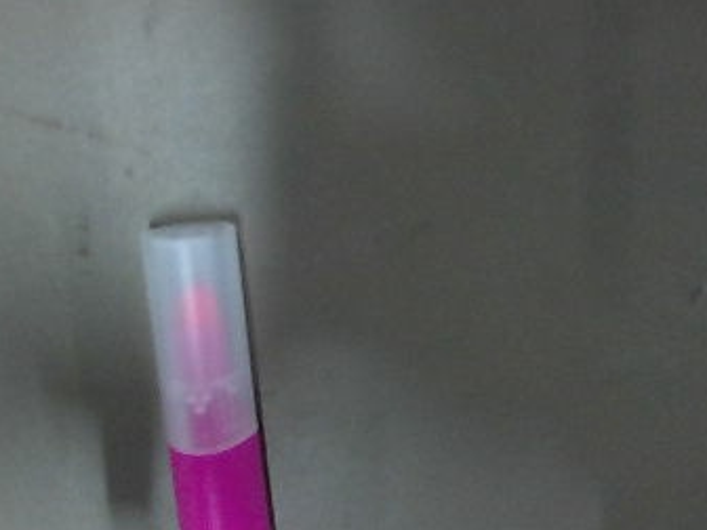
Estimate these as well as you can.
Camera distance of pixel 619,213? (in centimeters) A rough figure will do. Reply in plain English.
From the lens, pixel 619,213 is about 16 centimeters away.
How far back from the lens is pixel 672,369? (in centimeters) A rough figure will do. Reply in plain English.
Relative to the camera, pixel 672,369 sits at a depth of 17 centimeters.
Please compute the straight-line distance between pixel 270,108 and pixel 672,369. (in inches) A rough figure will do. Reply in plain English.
The straight-line distance between pixel 270,108 and pixel 672,369 is 3 inches.
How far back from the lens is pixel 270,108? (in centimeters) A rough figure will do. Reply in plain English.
Relative to the camera, pixel 270,108 sits at a depth of 16 centimeters.
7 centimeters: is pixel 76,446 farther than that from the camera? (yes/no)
Yes.
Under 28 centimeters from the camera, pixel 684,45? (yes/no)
Yes.
